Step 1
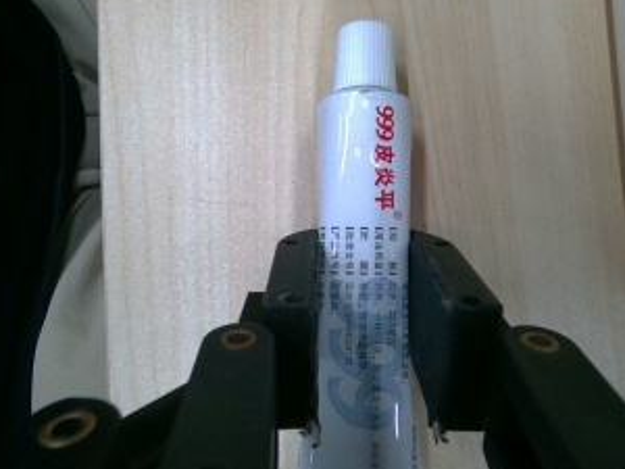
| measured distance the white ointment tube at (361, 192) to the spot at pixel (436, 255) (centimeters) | 1.8 |
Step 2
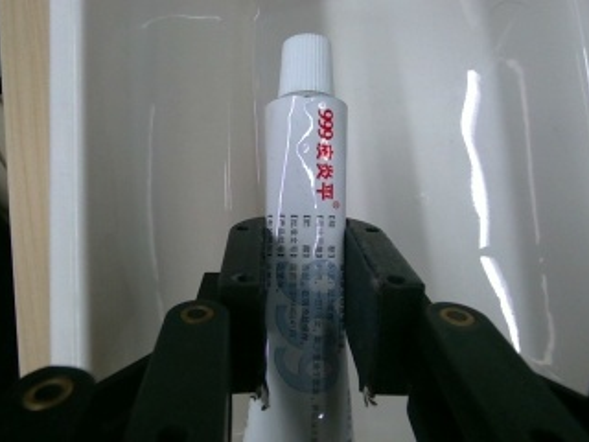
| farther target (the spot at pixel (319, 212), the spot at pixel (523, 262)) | spot at pixel (523, 262) |
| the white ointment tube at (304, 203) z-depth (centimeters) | 8.1 |
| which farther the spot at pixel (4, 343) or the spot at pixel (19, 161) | spot at pixel (4, 343) |
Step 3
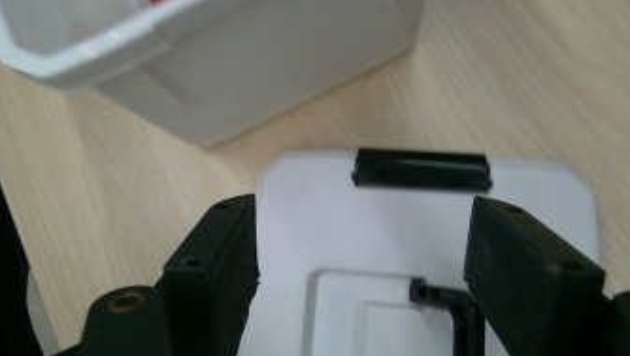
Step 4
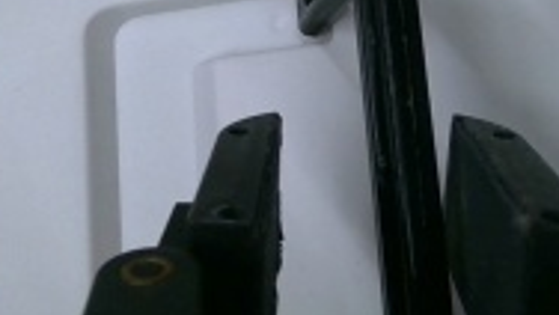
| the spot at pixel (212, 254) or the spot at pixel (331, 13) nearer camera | spot at pixel (212, 254) |
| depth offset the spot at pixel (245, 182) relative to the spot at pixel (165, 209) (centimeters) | -6.7 |
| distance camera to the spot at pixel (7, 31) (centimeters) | 15.9 |
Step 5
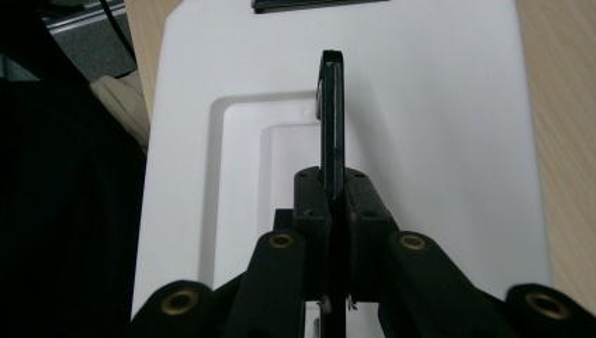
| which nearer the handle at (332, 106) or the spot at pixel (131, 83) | handle at (332, 106) |
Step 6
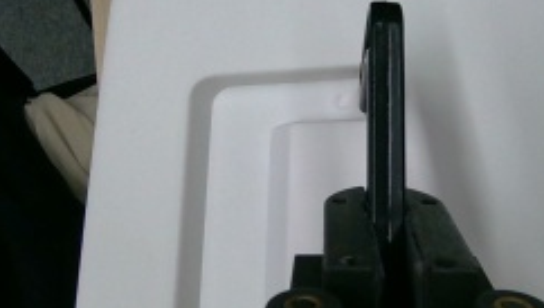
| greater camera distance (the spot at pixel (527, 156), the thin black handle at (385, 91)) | spot at pixel (527, 156) |
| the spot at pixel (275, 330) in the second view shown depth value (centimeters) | 8.1 |
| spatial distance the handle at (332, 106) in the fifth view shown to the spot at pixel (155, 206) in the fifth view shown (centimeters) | 9.3 |
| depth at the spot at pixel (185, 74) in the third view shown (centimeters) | 17.3 |
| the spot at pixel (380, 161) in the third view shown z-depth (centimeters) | 21.6 |
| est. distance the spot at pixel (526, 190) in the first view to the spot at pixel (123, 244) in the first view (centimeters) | 10.4 |
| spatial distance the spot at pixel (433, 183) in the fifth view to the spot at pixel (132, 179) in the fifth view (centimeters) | 39.9 |
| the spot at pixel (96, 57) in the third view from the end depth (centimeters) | 15.4 |
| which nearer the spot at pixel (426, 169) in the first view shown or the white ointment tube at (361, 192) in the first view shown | white ointment tube at (361, 192) in the first view shown |
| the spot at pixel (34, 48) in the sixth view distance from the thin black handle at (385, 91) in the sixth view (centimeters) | 132.3 |
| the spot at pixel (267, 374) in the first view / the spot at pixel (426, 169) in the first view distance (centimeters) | 7.4 |
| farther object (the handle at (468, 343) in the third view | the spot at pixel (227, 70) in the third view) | spot at pixel (227, 70) in the third view |
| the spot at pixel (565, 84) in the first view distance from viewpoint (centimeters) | 11.5 |
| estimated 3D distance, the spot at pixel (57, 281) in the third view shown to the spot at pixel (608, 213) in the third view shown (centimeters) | 33.1 |
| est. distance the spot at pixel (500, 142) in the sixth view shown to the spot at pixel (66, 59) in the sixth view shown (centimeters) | 125.0 |
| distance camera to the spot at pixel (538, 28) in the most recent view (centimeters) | 11.8 |
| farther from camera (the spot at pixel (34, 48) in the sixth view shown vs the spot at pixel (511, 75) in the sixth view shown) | spot at pixel (34, 48) in the sixth view shown |
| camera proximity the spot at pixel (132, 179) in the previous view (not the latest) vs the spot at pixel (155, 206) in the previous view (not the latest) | spot at pixel (155, 206) in the previous view (not the latest) |
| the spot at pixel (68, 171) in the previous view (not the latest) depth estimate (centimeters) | 35.7 |
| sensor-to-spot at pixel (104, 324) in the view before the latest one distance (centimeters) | 37.0 |
